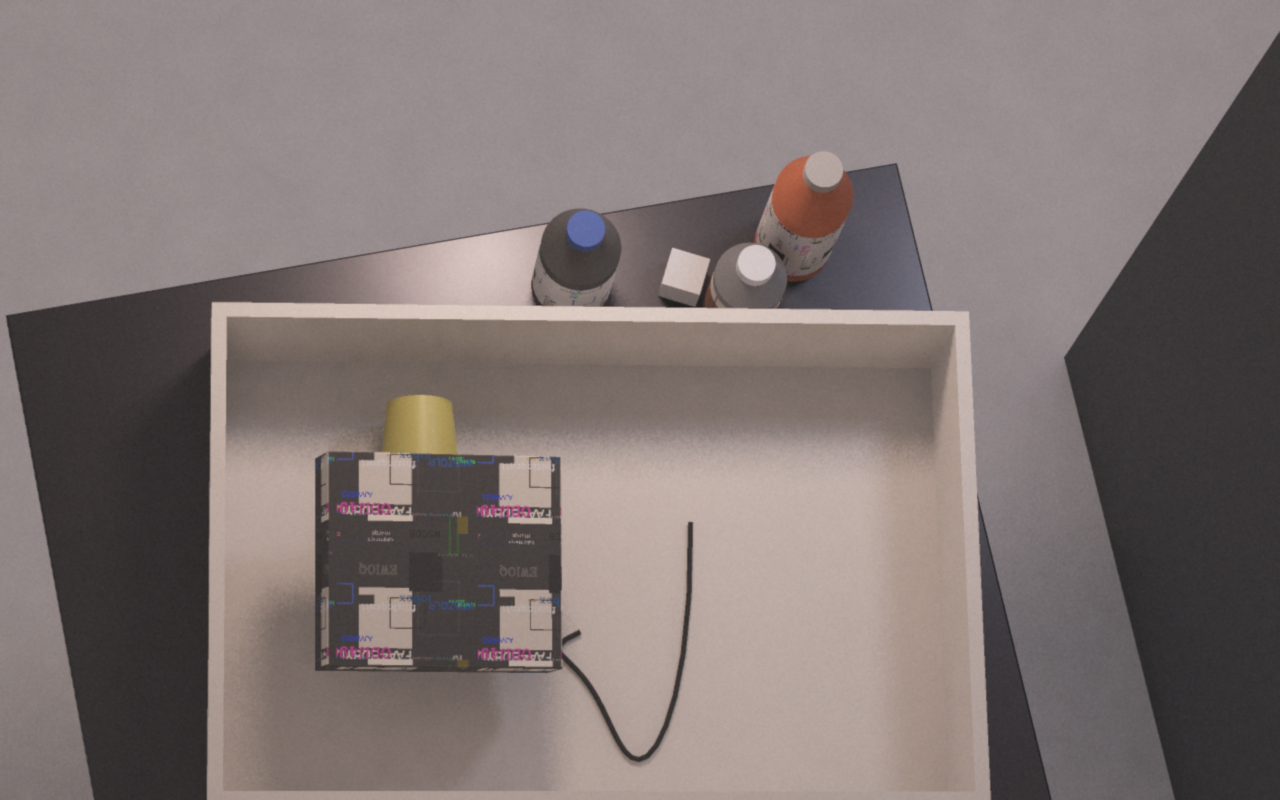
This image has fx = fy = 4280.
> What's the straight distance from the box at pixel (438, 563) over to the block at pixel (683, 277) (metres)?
0.35
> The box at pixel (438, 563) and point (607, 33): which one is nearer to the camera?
box at pixel (438, 563)
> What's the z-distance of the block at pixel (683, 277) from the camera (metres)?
3.49
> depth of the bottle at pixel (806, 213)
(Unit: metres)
3.39
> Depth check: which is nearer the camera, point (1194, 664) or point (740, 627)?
point (740, 627)
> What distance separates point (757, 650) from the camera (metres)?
3.43
